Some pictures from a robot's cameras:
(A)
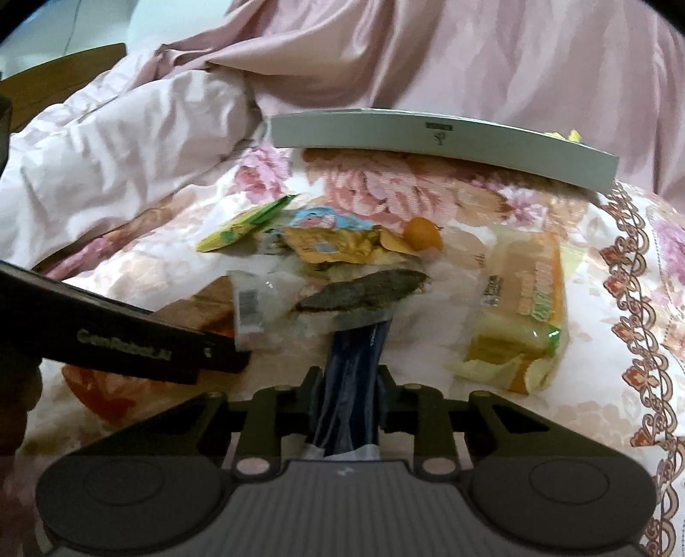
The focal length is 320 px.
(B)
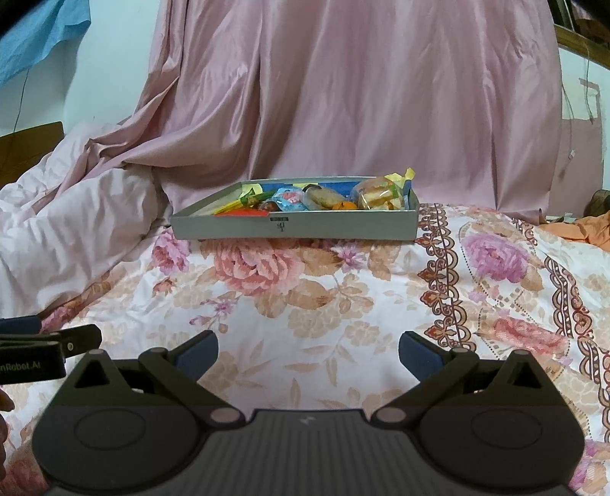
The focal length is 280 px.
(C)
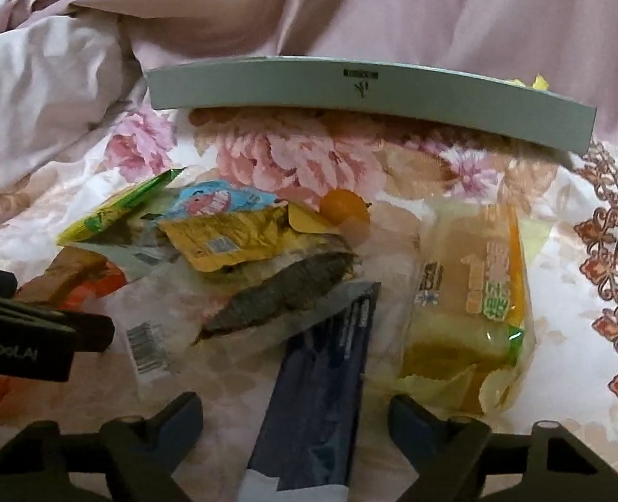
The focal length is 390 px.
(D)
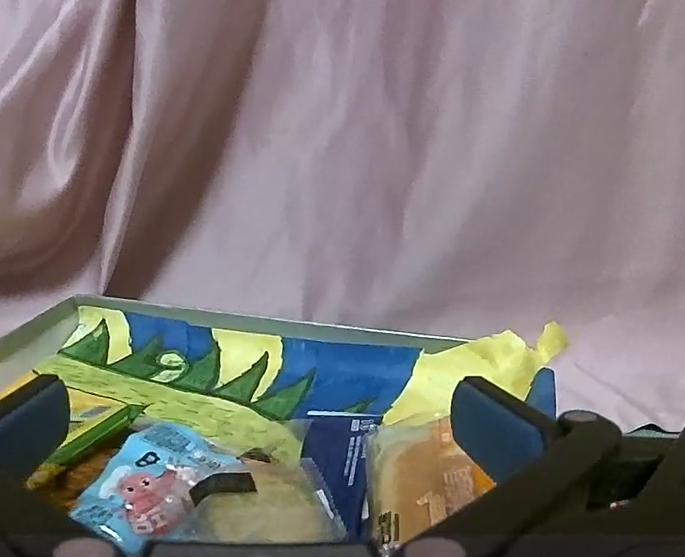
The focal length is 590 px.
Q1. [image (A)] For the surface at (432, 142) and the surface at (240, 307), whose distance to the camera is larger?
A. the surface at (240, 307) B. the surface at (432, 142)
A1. B

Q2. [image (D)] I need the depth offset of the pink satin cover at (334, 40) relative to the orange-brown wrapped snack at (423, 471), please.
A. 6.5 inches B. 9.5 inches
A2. B

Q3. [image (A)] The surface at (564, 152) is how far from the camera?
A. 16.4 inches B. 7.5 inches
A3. B

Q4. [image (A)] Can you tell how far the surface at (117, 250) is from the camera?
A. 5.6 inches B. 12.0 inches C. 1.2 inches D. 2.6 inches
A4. B

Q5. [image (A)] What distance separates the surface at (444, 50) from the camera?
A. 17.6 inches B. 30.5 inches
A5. A

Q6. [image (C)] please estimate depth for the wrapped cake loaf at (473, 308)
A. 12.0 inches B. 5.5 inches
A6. B

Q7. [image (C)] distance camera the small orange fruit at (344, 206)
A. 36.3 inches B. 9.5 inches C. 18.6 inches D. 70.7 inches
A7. B

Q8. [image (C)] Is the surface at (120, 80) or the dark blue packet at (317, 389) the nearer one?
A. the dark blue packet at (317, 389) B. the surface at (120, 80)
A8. A

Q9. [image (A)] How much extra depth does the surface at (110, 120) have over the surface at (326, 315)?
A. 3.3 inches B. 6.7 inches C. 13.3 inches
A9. A

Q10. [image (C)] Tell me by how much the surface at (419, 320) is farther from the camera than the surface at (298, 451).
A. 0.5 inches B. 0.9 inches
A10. B

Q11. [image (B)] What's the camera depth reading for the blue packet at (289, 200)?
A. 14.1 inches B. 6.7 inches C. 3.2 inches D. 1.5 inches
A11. A

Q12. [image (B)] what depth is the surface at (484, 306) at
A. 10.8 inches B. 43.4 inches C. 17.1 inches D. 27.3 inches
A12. A

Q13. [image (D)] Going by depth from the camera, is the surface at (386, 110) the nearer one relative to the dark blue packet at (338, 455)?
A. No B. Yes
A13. A

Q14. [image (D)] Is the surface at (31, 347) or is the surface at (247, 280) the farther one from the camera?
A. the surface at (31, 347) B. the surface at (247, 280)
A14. B

